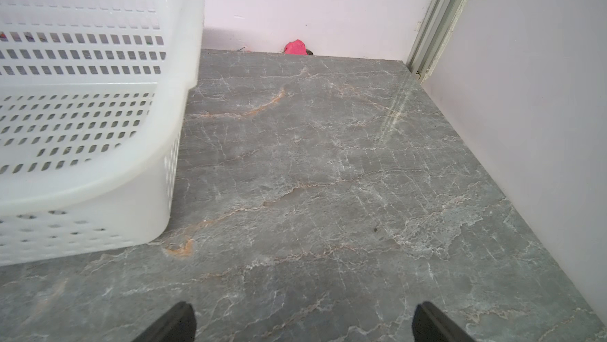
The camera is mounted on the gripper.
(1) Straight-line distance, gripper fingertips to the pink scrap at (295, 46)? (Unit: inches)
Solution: approx. 15.4 inches
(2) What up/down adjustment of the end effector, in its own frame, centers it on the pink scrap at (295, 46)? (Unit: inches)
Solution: up: 4.4 inches
